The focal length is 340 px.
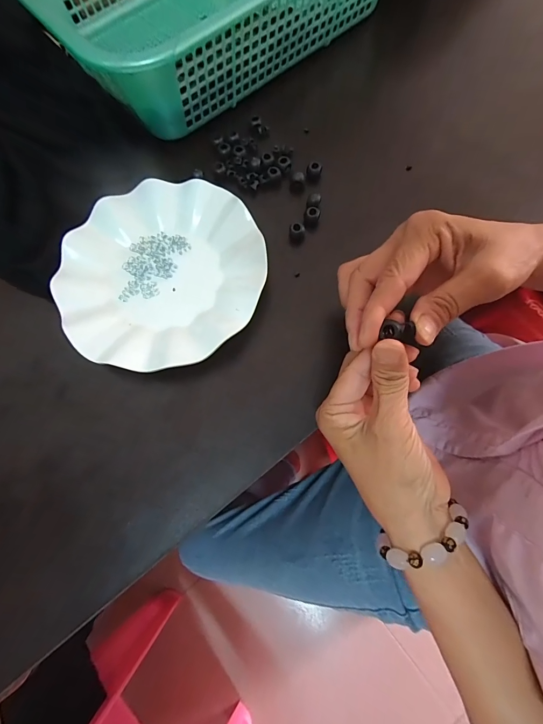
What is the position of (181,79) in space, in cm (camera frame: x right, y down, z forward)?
(-8.1, -25.4, 29.4)

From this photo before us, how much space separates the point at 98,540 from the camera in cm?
25.6

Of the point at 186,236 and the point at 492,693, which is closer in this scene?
the point at 492,693

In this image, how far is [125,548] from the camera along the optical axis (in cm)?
25.3

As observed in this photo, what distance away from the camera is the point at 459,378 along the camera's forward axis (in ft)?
1.232

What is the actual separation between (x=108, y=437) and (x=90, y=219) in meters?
0.204

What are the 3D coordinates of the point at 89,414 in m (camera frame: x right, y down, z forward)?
(-0.155, 0.044, 0.284)

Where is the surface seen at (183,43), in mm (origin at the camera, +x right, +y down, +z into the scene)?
(-70, -251, 257)

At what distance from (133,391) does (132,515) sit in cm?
9.8

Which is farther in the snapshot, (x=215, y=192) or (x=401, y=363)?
(x=215, y=192)

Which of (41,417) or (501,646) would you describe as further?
(41,417)

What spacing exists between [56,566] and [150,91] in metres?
0.404

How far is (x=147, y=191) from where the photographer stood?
12.48 inches

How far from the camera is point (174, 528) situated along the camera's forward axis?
10.15 inches

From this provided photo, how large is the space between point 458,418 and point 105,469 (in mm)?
326

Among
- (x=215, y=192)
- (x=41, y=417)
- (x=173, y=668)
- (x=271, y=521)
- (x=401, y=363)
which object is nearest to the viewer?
(x=401, y=363)

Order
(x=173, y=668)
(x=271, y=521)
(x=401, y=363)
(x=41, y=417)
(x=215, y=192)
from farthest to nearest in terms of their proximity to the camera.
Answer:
1. (x=173, y=668)
2. (x=271, y=521)
3. (x=215, y=192)
4. (x=41, y=417)
5. (x=401, y=363)

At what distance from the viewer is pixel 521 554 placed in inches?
7.98

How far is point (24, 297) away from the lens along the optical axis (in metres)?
0.318

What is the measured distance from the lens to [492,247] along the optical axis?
20.0cm

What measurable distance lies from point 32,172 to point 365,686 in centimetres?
154.5

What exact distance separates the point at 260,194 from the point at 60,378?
25.6 centimetres

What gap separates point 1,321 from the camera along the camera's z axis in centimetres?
31.2
